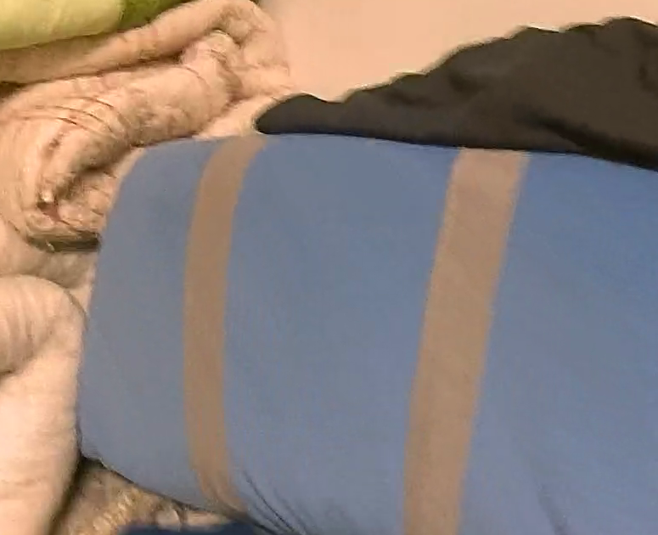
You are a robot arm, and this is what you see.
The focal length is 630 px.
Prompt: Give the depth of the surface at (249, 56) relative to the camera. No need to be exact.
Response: Around 81 cm

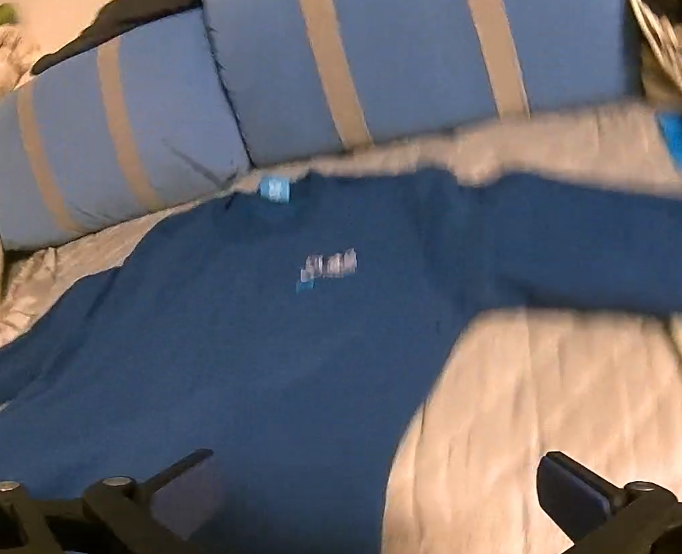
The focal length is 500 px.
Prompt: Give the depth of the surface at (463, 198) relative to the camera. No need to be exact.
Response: Around 49 cm

